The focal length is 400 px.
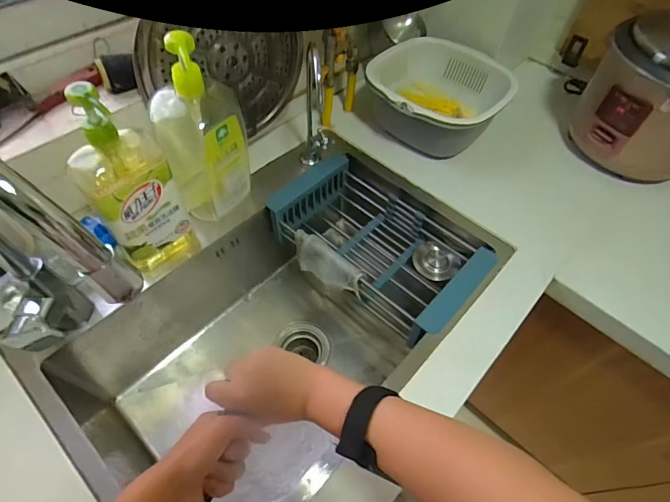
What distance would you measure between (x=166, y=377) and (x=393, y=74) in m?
0.74

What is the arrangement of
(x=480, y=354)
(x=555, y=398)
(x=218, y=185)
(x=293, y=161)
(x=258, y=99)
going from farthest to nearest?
(x=555, y=398) → (x=293, y=161) → (x=258, y=99) → (x=218, y=185) → (x=480, y=354)

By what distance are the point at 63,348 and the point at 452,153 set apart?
2.370 feet

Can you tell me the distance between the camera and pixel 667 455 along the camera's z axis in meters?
0.77

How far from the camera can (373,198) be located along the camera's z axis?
0.79 meters

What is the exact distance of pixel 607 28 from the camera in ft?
2.61

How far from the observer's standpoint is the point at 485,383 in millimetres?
1187

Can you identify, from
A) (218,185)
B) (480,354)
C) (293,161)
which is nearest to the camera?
(480,354)

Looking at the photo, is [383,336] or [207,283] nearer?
[207,283]

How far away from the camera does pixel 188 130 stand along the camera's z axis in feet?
1.97

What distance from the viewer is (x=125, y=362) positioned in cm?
66.0

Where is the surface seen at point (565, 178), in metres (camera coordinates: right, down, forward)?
(0.455, -0.143, 0.770)

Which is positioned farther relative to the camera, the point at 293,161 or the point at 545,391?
the point at 545,391

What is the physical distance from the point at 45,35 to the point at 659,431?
4.070 feet

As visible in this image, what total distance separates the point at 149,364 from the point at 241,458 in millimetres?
402

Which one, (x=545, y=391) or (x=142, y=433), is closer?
(x=142, y=433)

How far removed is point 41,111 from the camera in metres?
0.57

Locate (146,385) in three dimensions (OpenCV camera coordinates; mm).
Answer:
(-321, 232, 701)

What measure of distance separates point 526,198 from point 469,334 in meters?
0.41

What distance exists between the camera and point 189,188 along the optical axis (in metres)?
0.64

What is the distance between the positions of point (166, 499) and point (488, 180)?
80.0cm

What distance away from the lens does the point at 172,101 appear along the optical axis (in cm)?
54.0

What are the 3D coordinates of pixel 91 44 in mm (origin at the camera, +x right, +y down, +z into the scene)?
(-357, -305, 607)
